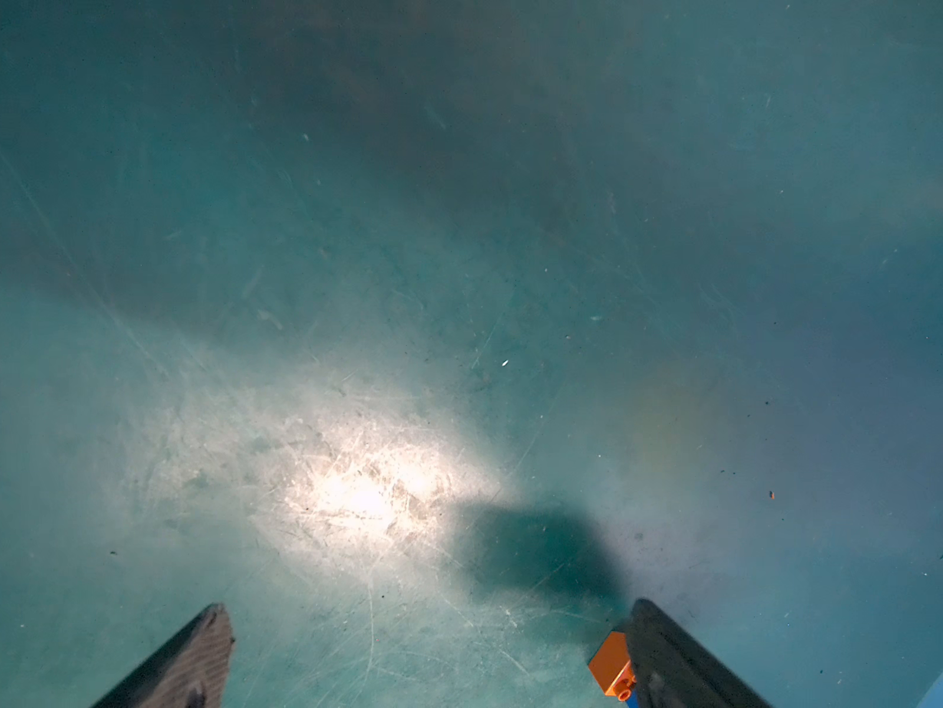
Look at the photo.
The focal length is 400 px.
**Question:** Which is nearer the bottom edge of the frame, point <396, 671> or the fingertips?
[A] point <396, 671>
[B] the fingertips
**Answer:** [A]

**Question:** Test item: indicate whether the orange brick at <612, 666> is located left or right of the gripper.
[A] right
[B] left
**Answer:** [A]

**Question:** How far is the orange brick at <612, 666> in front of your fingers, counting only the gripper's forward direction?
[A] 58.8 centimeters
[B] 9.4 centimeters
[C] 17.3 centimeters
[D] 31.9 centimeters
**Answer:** [B]

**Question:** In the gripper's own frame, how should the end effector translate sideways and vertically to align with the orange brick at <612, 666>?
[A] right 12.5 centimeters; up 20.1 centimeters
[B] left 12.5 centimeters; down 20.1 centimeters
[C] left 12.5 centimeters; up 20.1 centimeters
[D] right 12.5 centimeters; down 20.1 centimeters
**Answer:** [D]

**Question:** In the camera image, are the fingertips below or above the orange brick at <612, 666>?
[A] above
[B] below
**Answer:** [A]

